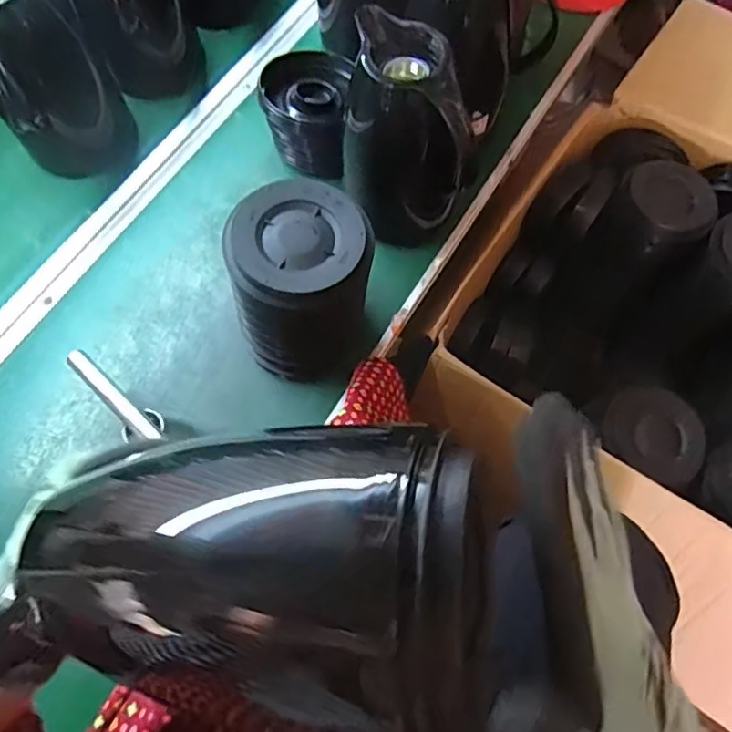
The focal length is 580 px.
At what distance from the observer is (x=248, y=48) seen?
777 millimetres

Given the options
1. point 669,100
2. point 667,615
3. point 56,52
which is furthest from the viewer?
point 669,100

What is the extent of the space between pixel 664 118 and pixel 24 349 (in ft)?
2.771

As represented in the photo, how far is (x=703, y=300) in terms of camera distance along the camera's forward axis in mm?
751

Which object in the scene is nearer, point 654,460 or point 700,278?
point 654,460

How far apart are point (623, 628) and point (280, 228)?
379 millimetres

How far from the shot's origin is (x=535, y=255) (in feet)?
2.666

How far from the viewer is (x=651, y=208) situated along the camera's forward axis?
2.398ft

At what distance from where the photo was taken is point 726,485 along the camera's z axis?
636 mm

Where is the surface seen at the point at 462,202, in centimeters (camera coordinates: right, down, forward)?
(11.2, -18.9, 67.1)

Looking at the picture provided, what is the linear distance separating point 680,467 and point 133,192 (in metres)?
0.709

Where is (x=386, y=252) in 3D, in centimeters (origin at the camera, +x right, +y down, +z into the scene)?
(2.4, -12.6, 64.8)

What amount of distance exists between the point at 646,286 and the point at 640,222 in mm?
89

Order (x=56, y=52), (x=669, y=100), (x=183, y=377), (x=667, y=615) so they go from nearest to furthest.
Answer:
(x=667, y=615)
(x=183, y=377)
(x=56, y=52)
(x=669, y=100)

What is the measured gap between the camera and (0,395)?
60.6 centimetres

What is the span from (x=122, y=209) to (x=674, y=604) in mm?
680

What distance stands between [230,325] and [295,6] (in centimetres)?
47.4

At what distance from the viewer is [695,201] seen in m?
0.720

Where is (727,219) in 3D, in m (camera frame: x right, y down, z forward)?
(0.447, -0.181, 0.708)

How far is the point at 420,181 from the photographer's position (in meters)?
0.601

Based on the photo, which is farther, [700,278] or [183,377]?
[700,278]

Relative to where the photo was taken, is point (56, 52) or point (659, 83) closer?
point (56, 52)

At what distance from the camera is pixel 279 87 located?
65.0cm
